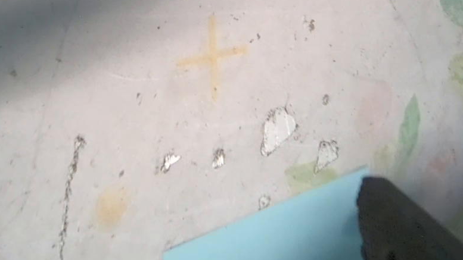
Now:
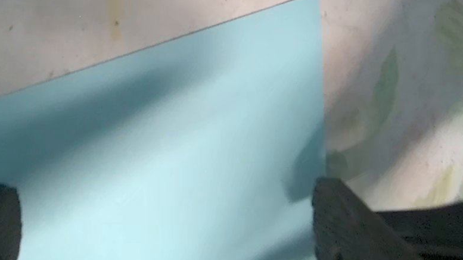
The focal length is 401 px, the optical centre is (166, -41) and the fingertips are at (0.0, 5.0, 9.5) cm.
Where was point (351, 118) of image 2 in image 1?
[382, 152]
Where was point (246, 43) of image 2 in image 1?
[299, 99]
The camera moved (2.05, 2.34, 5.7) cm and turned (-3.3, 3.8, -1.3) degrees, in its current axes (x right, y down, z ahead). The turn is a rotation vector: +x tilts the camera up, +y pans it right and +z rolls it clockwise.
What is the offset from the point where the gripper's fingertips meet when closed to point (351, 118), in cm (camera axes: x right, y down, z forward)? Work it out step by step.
Same point in image 1: (382, 152)
Lens distortion: small, but non-square pixels can throw off triangulation
Depth by eye ≈ 16.2 cm
Right of the camera ≈ 7.5 cm
Down from the camera ≈ 6.0 cm
Offset = (right, down, depth) - fingertips = (7.5, 6.0, 16.2) - (0.0, 5.0, 9.5) = (7.5, 1.0, 6.7) cm
Is that point where the fingertips would close? no
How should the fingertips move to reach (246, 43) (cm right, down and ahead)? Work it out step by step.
Same point in image 1: (299, 99)
Lens distortion: small, but non-square pixels can throw off triangulation
Depth by eye ≈ 12.8 cm
Right of the camera ≈ 2.6 cm
Down from the camera ≈ 2.5 cm
Offset = (right, down, depth) - fingertips = (2.6, 2.5, 12.8) - (0.0, 5.0, 9.5) = (2.6, -2.5, 3.3) cm
Is that point where the fingertips would close? no
